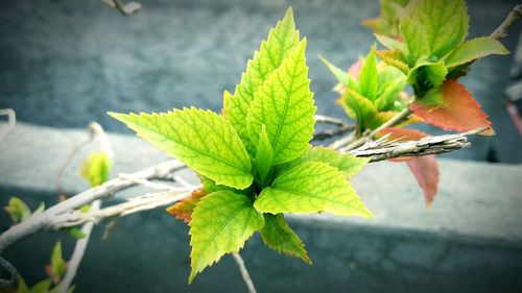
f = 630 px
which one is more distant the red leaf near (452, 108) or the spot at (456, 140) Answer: the red leaf near (452, 108)
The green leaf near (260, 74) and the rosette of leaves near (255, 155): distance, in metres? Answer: 0.035 m
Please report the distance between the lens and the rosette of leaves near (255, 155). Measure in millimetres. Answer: 269 mm
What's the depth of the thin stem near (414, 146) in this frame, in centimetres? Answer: 25.1 cm
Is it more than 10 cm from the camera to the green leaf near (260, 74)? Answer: yes
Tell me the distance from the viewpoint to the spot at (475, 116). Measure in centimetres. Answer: 27.9 cm
